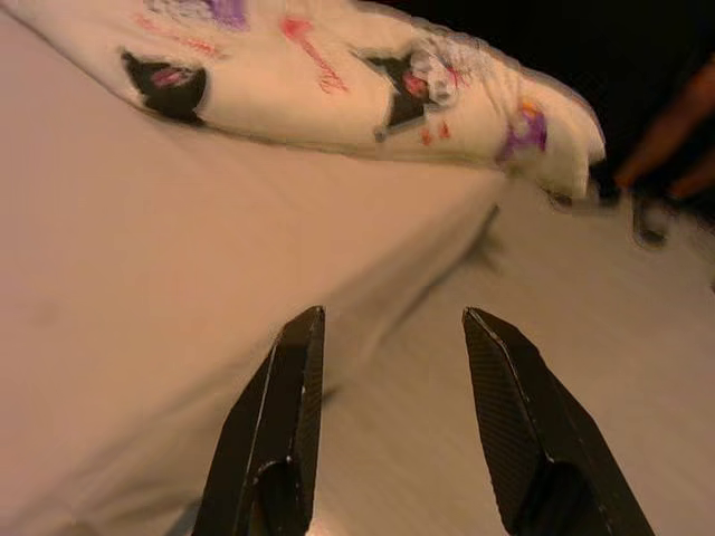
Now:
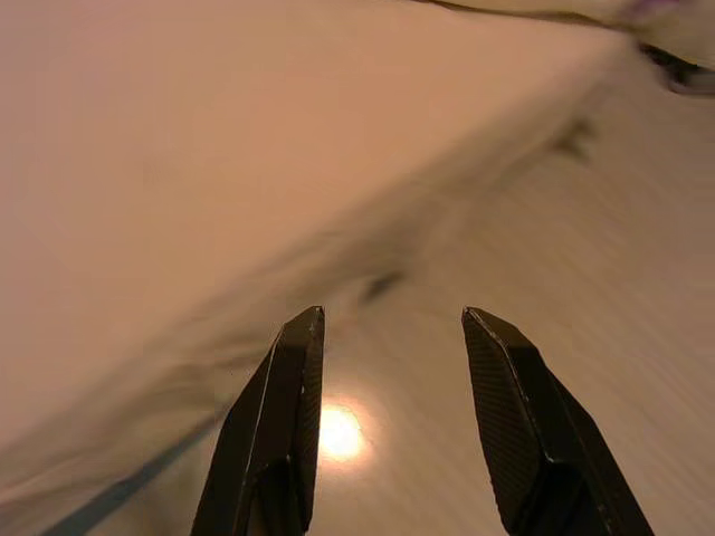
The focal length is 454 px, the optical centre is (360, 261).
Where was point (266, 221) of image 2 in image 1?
[180, 349]
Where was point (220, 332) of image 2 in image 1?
[126, 469]
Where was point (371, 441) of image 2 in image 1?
out of view
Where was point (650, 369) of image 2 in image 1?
hidden
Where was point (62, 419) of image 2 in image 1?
out of view
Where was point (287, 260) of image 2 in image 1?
[201, 387]
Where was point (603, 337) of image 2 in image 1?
hidden
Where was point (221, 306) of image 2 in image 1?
[128, 441]
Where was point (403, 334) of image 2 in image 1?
[336, 454]
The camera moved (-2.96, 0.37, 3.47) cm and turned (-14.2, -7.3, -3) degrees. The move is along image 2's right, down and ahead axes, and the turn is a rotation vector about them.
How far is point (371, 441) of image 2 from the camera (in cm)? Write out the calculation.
Same point in image 1: out of view, so can't triangulate
Depth by eye ≈ 79.6 cm
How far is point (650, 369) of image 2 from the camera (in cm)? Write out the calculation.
Same point in image 1: hidden, so can't triangulate
Depth by eye ≈ 92.9 cm
